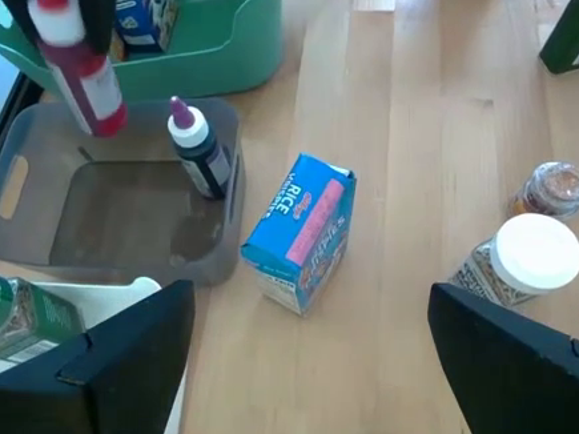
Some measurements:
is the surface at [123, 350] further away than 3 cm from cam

Yes.

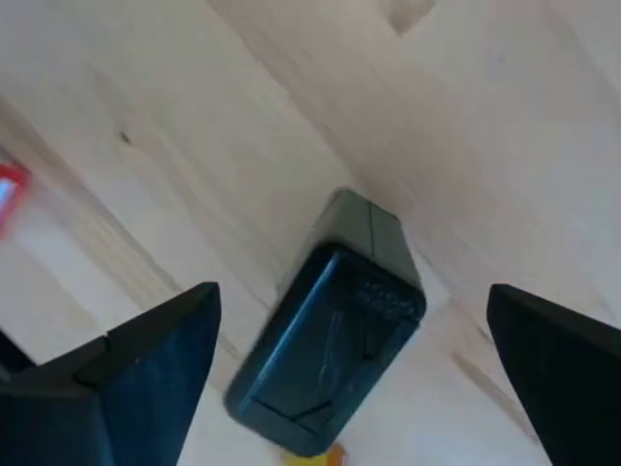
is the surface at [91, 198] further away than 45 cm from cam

No.

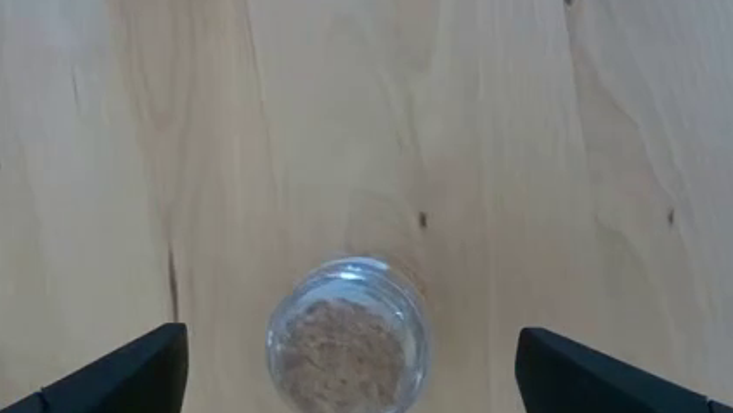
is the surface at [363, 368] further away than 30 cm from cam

No.

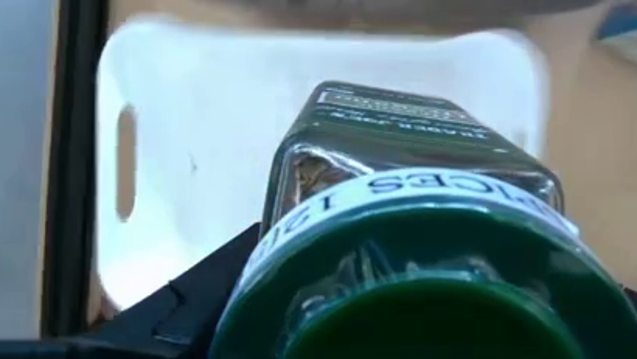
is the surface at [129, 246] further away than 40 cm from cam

No.

